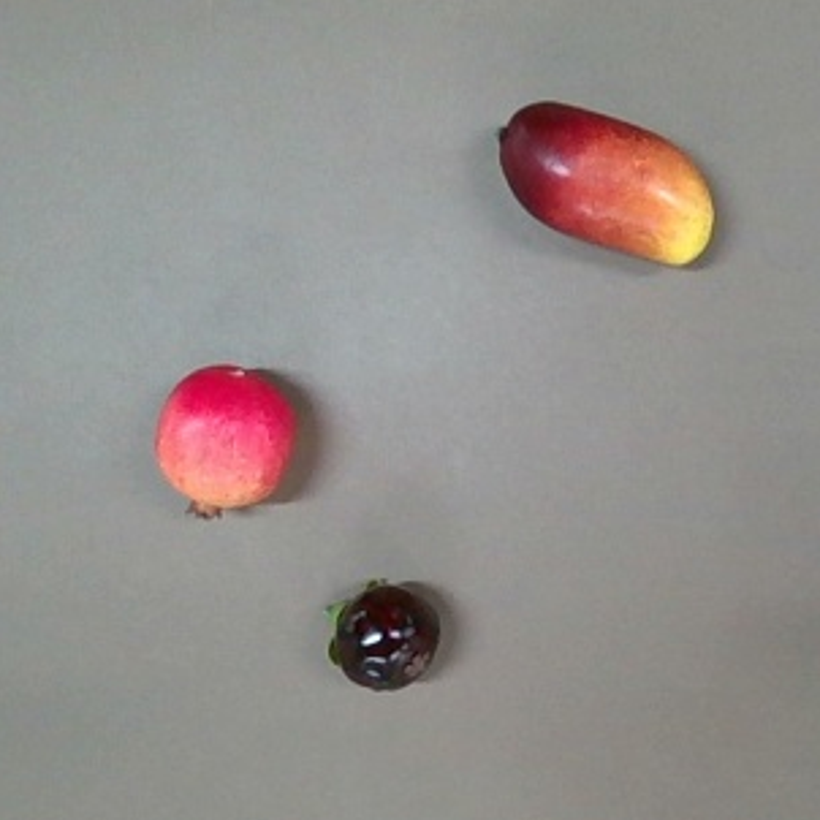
**Question:** If a gradient fades the image to black at its bottom edge, which of the elongated red-yellow mango or the small dark cherry-like fruit at 384,628 would be dimmed more? Return JSON.
**Answer:** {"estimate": "the small dark cherry-like fruit"}

**Question:** Where, right or left, would the elongated red-yellow mango be in a top-bottom flipped copy of the picture? Return JSON.
**Answer:** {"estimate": "right"}

**Question:** If the small dark cherry-like fruit at 384,628 is tapped gently on its left side as the camera sees it, so it shifts a bit, are the elongated red-yellow mango and the small dark cherry-like fruit at 384,628 closer together or further apart afterwards? Return JSON.
**Answer:** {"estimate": "closer together"}

